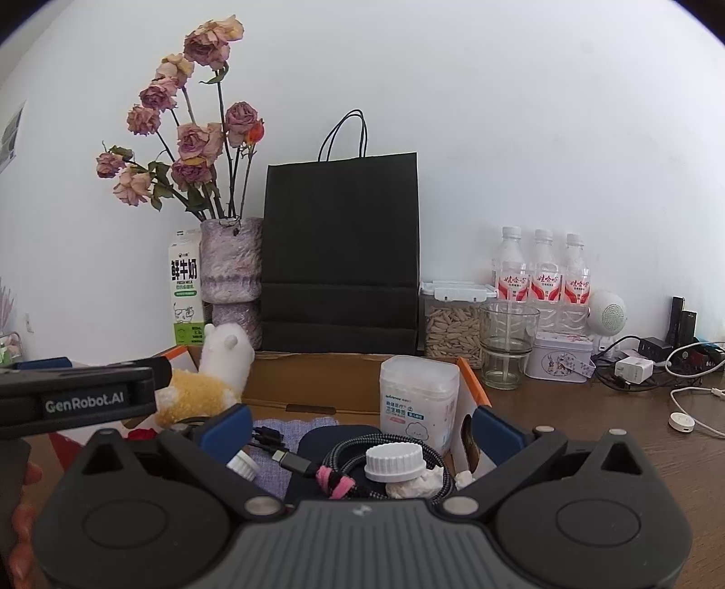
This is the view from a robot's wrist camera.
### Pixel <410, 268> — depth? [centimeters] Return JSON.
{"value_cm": 47.3}

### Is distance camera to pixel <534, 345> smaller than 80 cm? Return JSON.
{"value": true}

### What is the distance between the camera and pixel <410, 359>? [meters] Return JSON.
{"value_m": 0.296}

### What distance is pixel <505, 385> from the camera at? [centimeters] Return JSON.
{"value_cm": 42.8}

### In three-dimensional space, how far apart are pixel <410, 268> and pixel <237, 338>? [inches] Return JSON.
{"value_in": 10.4}

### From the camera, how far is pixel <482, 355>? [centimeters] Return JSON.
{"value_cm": 46.3}

